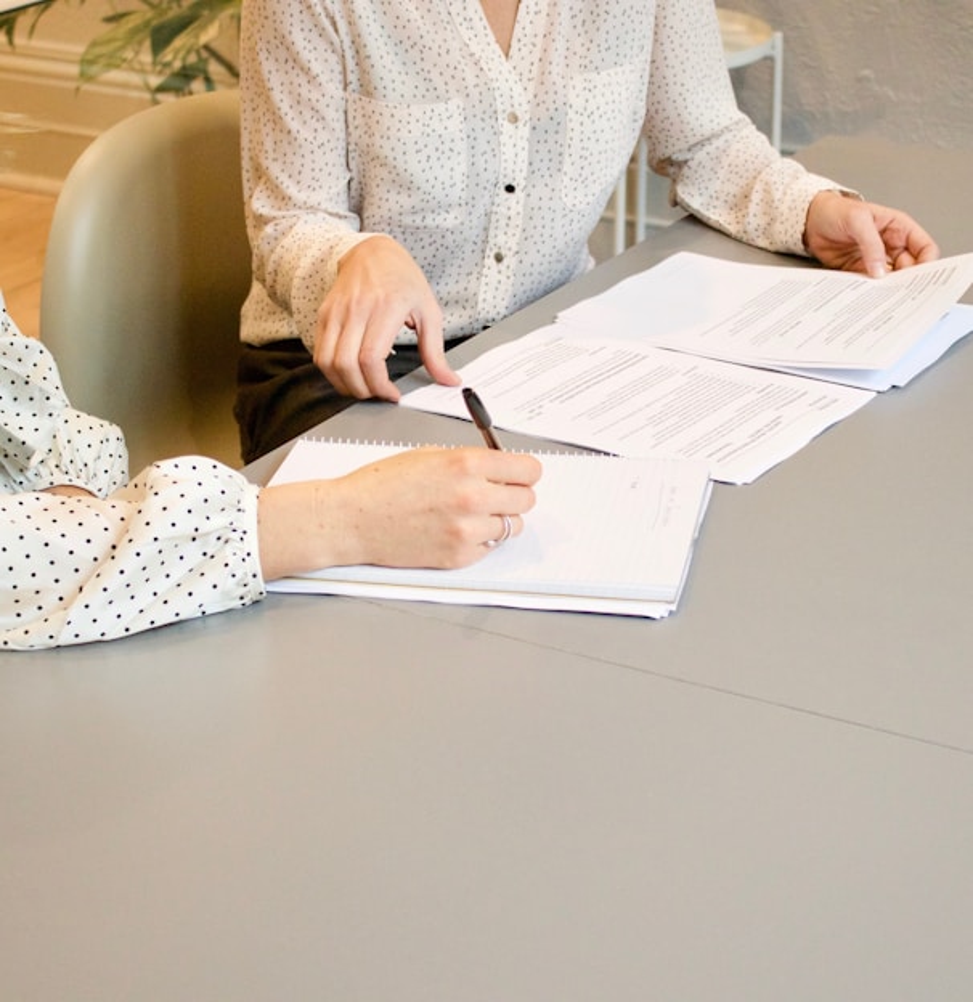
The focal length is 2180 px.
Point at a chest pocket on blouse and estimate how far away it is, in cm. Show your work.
Pixel: (601, 130)
Edge pixels: (577, 207), (620, 66)
Size in pixels = sqrt((620 - 577)**2 + (207 - 66)**2) = 147 px
Actual size ~ 12.7 cm
Depth = focal length * actual size / size in pixels = 2180 * 12.7 / 147 = 188.3 cm
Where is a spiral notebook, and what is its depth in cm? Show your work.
Pixel: (557, 541)
Edge pixels: (272, 583), (696, 535)
Size in pixels = sqrt((696 - 272)**2 + (583 - 535)**2) = 427 px
Actual size ~ 26.6 cm
Depth = focal length * actual size / size in pixels = 2180 * 26.6 / 427 = 135.8 cm
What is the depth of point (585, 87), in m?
1.840
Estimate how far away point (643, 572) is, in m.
1.331
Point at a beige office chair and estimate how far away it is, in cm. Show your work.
Pixel: (153, 276)
Edge pixels: (134, 472), (159, 106)
Size in pixels = sqrt((159 - 134)**2 + (472 - 106)**2) = 367 px
Actual size ~ 31.2 cm
Depth = focal length * actual size / size in pixels = 2180 * 31.2 / 367 = 185.3 cm
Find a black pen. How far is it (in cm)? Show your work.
Pixel: (480, 418)
Edge pixels: (464, 387), (501, 450)
Size in pixels = sqrt((501 - 464)**2 + (450 - 387)**2) = 73 px
Actual size ~ 4.7 cm
Depth = focal length * actual size / size in pixels = 2180 * 4.7 / 73 = 140.4 cm
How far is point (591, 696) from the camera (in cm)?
125.0
